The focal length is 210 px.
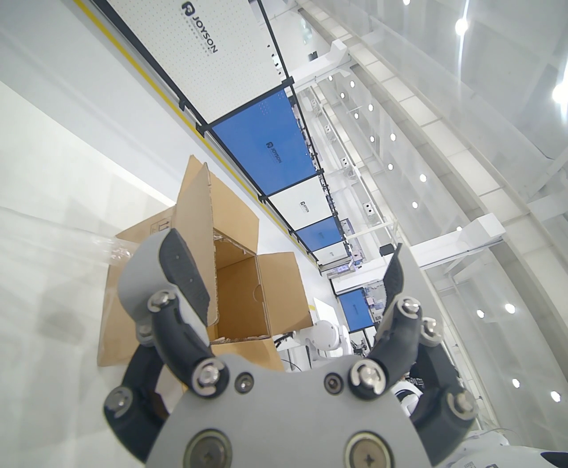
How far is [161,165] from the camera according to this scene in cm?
161.5

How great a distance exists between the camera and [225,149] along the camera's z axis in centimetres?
266.5

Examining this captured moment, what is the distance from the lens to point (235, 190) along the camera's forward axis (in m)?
2.778

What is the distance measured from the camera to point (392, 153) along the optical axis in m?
6.816

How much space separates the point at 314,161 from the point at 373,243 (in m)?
4.789

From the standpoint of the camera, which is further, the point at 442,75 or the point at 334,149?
the point at 334,149

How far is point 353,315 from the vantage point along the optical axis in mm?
6507

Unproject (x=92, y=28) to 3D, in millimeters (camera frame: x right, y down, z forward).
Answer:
(-1415, -1472, 1322)

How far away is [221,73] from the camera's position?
6.412 feet

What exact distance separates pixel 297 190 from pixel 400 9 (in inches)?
224.85

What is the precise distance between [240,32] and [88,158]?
6.713 feet

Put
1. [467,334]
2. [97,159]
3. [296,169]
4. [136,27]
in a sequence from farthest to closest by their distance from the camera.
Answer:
[467,334], [296,169], [136,27], [97,159]

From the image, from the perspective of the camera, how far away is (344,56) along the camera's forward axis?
614.0 cm

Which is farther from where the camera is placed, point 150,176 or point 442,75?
point 442,75

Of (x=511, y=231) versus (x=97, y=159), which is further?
(x=511, y=231)

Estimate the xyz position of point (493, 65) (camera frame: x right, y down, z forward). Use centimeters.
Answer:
(401.4, -333.9, 367.6)

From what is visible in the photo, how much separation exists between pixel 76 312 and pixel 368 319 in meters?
6.990

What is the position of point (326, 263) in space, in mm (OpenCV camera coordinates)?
(1119, 877, 6463)

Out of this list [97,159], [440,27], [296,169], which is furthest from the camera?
[440,27]

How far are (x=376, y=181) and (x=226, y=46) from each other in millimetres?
6799

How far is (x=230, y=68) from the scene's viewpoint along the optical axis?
6.349 ft

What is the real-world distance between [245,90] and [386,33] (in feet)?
20.476

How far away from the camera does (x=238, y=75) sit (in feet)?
6.569
